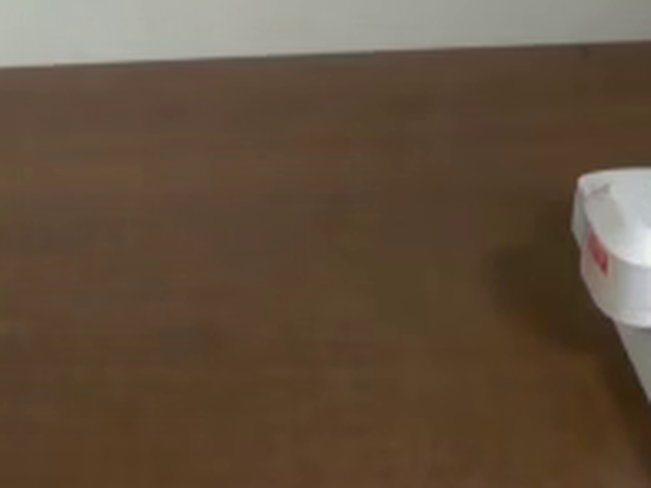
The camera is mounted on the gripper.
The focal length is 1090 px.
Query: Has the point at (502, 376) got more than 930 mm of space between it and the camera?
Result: No.
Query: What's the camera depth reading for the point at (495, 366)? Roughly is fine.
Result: 394 mm.
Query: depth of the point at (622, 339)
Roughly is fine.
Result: 389 mm.
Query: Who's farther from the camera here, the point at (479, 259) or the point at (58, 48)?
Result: The point at (58, 48).
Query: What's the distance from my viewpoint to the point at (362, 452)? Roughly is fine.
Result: 356 mm.
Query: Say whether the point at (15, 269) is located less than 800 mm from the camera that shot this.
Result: Yes.
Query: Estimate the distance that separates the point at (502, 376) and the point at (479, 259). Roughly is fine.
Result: 72 mm.
